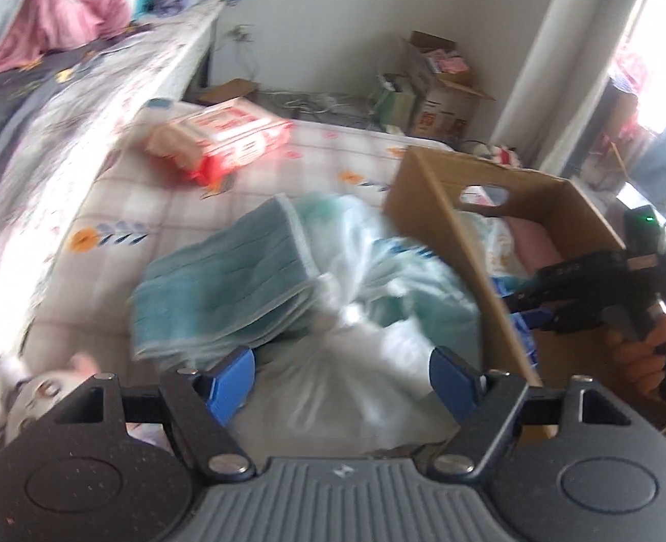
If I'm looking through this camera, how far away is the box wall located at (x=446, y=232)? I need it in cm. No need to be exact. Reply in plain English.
The range from the camera to the box wall located at (x=446, y=232) is 33 centimetres.
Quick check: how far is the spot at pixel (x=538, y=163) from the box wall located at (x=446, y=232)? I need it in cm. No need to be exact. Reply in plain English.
The estimated distance from the box wall located at (x=446, y=232) to the spot at pixel (x=538, y=163) is 162 centimetres.
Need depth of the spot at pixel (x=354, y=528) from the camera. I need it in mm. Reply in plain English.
Along the camera's viewing axis, the spot at pixel (x=354, y=528) is 47 millimetres out.
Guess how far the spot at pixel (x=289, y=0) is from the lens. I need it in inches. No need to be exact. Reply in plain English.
The z-distance from the camera to the spot at pixel (x=289, y=0) is 59 inches.
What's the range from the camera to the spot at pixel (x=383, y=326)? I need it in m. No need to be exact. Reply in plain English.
From the viewpoint of this photo, the spot at pixel (x=383, y=326) is 0.25 metres away.
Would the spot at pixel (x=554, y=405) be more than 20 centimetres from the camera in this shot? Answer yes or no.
No.
